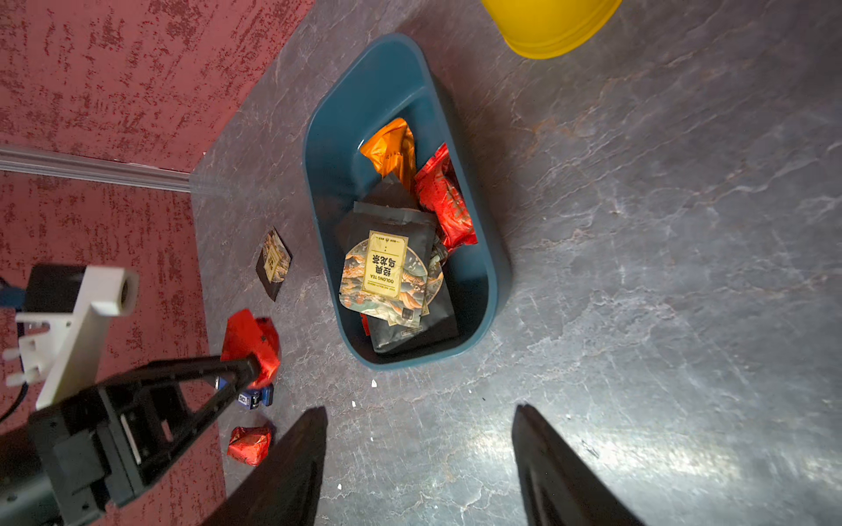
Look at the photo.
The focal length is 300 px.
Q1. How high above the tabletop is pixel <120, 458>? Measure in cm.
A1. 21.5 cm

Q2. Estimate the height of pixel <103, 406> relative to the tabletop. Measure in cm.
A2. 21.9 cm

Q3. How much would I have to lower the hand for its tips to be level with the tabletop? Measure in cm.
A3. 17.0 cm

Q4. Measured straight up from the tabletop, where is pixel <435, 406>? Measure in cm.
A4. 0.0 cm

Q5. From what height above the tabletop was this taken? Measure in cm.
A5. 24.6 cm

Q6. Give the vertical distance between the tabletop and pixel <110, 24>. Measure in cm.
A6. 16.8 cm

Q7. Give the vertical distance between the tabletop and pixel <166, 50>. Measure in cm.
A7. 10.9 cm

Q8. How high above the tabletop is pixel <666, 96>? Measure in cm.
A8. 0.0 cm

